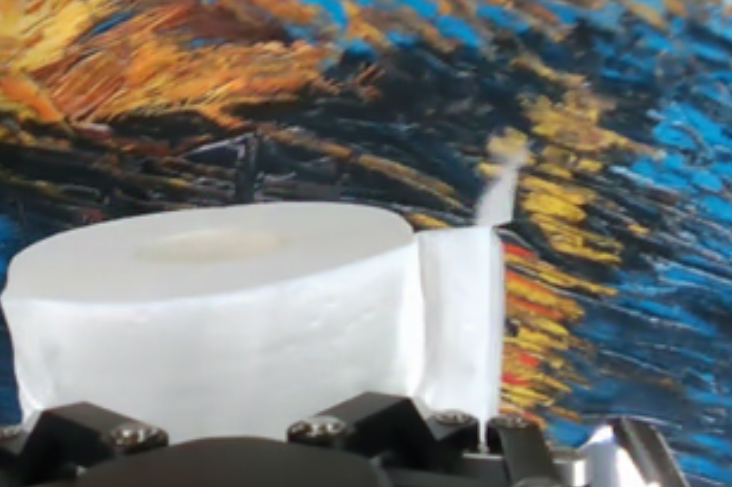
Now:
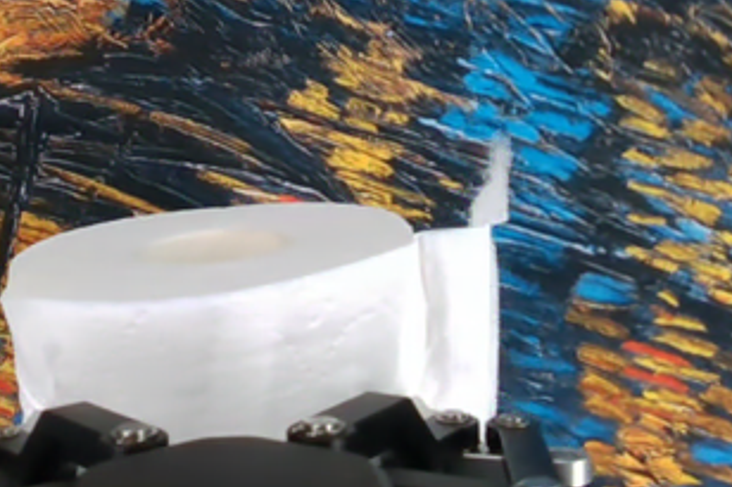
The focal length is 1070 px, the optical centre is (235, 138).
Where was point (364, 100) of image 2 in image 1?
[560, 148]
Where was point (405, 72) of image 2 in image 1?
[599, 122]
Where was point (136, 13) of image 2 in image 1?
[349, 61]
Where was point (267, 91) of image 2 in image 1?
[469, 137]
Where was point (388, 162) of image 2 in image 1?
[581, 207]
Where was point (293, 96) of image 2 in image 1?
[493, 142]
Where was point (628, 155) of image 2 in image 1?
out of view
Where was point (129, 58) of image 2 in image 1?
[340, 103]
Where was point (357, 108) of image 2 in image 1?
[553, 155]
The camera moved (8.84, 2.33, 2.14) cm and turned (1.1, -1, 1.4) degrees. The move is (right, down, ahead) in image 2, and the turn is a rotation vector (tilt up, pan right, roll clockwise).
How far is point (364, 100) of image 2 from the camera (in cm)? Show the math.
In image 1: (560, 148)
Lens distortion: small
With the camera's turn undone = (560, 148) rotated by (-1.1, 1, -1.4) degrees = (581, 160)
Shift in x = 581 − 364 = 217 px
Pixels from centre = 581 − 235 = 346 px
Depth = (focal length × move right − pixels from centre × move ahead) ÷ shift = (1070 × 8.84 − 346 × 2.14) ÷ 217 = (9458.8 − 740.44) ÷ 217 = 8718.36 ÷ 217 = 40.2 cm
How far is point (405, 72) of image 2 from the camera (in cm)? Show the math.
In image 1: (599, 122)
Lens distortion: small
With the camera's turn undone = (599, 122) rotated by (-1.1, 1, -1.4) degrees = (620, 133)
Shift in x = 620 − 405 = 215 px
Pixels from centre = 620 − 235 = 385 px
Depth = (focal length × move right − pixels from centre × move ahead) ÷ shift = (1070 × 8.84 − 385 × 2.14) ÷ 215 = (9458.8 − 823.9) ÷ 215 = 8634.9 ÷ 215 = 40.2 cm
